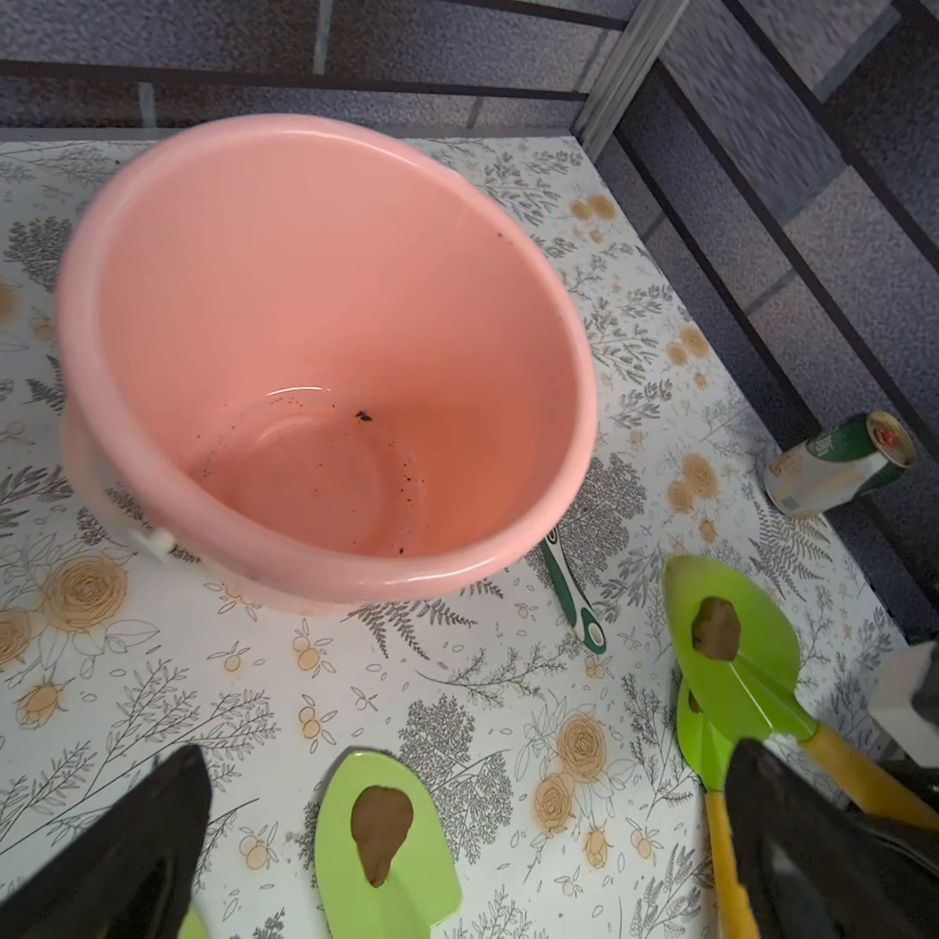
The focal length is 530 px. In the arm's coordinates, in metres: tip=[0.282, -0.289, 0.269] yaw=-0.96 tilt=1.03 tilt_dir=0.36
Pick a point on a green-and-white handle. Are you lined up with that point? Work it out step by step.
Green-and-white handle: pixel (571, 594)
Spot straight below the gripper: (296, 779)
Offset right in the picture ≈ 0.186 m
Offset up in the picture ≈ 0.116 m
Picture right, in the arm's axes = (cos(yaw), sin(yaw)) = (cos(-0.96), sin(-0.96)) = (0.574, -0.819)
Picture up, in the arm's axes = (-sin(yaw), cos(yaw)) = (0.819, 0.574)
Move = offset right * picture right + offset up * picture up = 0.186 * (0.574, -0.819) + 0.116 * (0.819, 0.574) = (0.202, -0.086) m
Target = tip + move = (0.282, -0.289) + (0.202, -0.086) = (0.484, -0.375) m
Length of the move = sqrt(0.202^2 + (-0.086)^2) = 0.220 m
Lined up (within 0.02 m)? 0.220 >= 0.02, so no
